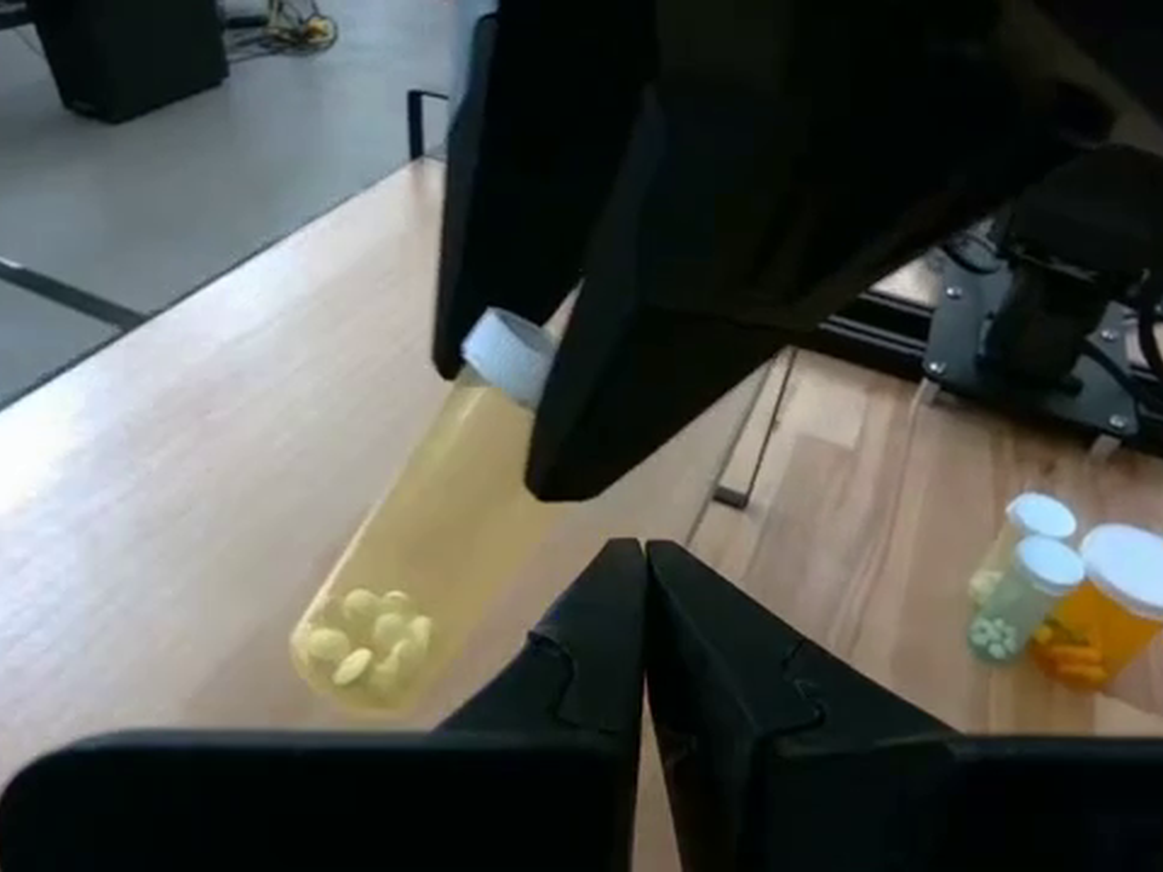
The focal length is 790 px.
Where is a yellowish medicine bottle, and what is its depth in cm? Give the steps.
Location: (447, 536)
Endpoints: (392, 487), (521, 564)
Apparent size = sqrt((521 - 392)^2 + (564 - 487)^2) = 150 px
Actual size: about 2.3 cm
Depth = focal length * actual size / apparent size = 790 * 2.3 / 150 = 12.1 cm
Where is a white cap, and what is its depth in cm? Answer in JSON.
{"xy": [507, 350], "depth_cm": 10.4}
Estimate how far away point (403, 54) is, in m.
3.471
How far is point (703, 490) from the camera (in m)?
0.225
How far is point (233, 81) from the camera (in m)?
3.124
